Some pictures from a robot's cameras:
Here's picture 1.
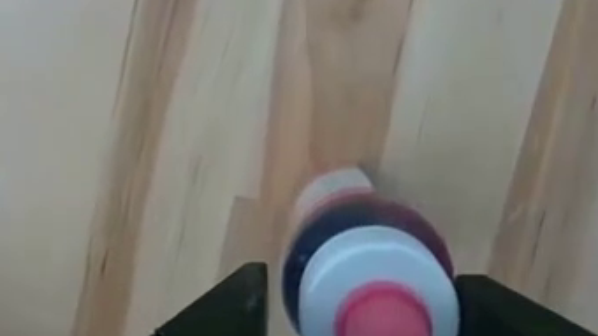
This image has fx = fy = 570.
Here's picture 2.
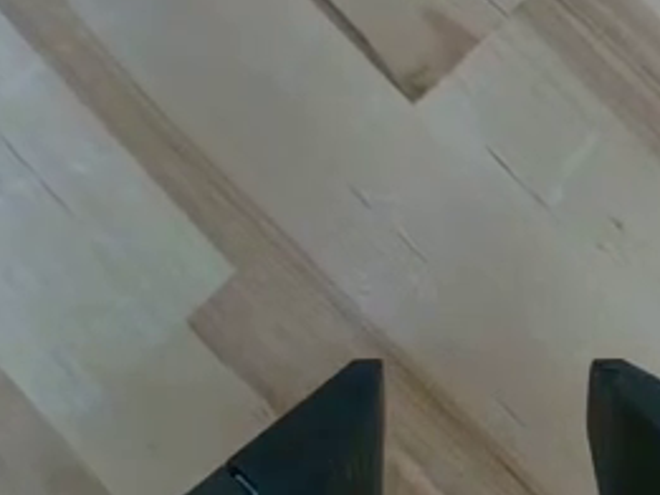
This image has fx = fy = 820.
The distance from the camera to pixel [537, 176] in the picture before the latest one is 195 mm.
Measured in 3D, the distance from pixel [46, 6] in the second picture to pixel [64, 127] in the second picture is 24 mm.
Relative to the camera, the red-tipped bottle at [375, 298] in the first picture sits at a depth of 88 mm.
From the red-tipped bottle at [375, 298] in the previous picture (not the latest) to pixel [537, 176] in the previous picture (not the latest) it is 129 mm.
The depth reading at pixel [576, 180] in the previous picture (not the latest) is 196 mm.
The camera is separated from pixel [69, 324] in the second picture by 156 mm.
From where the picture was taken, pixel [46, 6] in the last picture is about 162 mm away.
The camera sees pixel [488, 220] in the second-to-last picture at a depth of 195 mm.
